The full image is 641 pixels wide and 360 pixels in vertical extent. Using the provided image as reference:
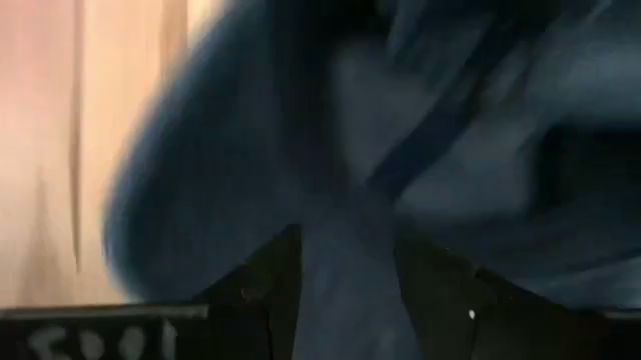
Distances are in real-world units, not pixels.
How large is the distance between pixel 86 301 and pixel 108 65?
10.1 cm

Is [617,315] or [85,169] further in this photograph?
[85,169]

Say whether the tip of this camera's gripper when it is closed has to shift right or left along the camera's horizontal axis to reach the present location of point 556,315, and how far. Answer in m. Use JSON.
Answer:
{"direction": "right", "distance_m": 0.022}

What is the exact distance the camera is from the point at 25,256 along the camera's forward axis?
0.13 metres

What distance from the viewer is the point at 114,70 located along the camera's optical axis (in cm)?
14.1

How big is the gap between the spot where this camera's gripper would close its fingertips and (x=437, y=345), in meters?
0.04

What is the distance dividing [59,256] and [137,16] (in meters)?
0.11

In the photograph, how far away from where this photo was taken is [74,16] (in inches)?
5.55

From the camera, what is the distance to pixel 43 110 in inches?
5.36

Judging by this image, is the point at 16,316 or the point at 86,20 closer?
the point at 16,316

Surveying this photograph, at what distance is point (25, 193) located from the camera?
13.2 cm

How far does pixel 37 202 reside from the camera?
0.436 ft

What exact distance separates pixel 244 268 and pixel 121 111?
11.0 cm

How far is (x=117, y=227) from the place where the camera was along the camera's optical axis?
138 mm

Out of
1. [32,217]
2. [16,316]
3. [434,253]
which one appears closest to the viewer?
[16,316]

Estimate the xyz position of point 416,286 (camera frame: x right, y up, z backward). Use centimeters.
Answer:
(2.5, -2.8, -8.7)

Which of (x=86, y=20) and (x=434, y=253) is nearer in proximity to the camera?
(x=434, y=253)

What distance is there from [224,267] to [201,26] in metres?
0.11

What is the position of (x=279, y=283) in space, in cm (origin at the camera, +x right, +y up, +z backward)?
(-0.9, -2.1, -6.8)

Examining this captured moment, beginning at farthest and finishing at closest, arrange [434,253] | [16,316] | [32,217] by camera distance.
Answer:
[32,217], [434,253], [16,316]

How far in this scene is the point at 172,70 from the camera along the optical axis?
0.475 feet

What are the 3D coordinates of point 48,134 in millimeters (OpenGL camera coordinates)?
(-116, 21, -136)

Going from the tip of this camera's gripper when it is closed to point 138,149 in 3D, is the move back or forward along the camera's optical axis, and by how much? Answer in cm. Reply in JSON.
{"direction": "forward", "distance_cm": 3.1}

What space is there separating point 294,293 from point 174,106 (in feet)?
0.34

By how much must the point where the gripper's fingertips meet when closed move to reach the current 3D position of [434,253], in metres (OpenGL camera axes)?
(0.018, 0.001, 0.027)

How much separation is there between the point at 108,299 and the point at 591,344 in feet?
0.52

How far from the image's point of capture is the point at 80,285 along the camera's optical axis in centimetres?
13.2
